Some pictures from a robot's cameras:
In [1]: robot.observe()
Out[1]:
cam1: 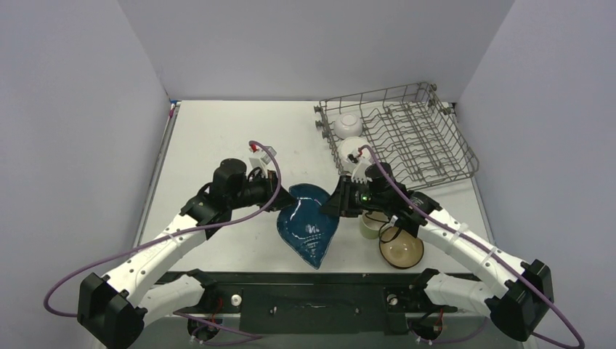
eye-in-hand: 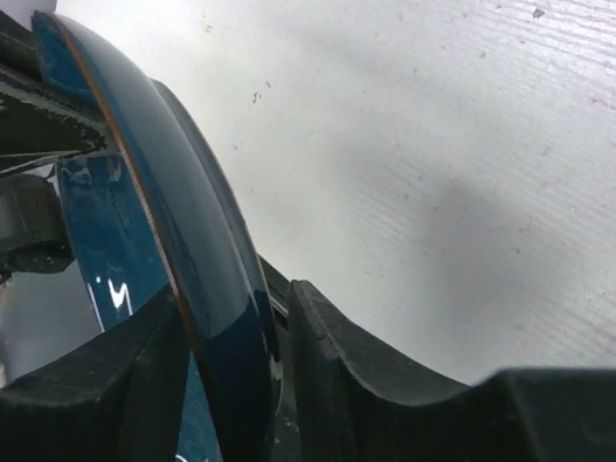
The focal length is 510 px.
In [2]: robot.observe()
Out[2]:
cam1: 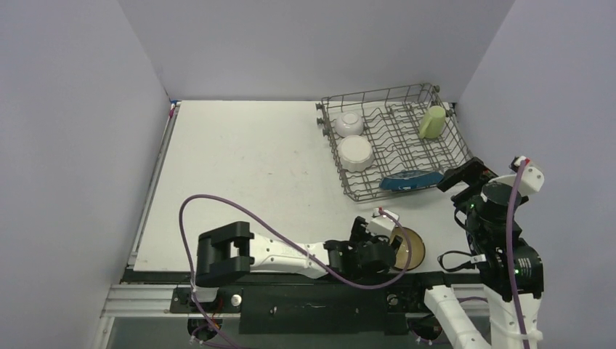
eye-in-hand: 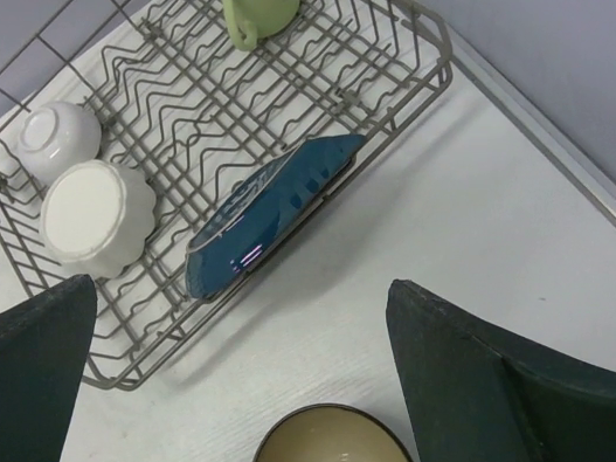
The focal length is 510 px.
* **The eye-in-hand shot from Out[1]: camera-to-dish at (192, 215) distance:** 4 inches.
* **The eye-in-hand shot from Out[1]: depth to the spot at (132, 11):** 19 inches.
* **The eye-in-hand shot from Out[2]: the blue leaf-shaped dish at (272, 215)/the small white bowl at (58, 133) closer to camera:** The blue leaf-shaped dish.
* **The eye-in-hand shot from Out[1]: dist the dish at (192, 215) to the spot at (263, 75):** 12 inches.
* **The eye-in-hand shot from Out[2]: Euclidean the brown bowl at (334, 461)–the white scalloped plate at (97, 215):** 13 inches.
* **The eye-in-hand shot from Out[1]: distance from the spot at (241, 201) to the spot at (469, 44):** 8 inches.
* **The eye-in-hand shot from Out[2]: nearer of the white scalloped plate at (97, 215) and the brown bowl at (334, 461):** The brown bowl.
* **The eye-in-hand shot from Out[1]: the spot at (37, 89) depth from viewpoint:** 6 inches.
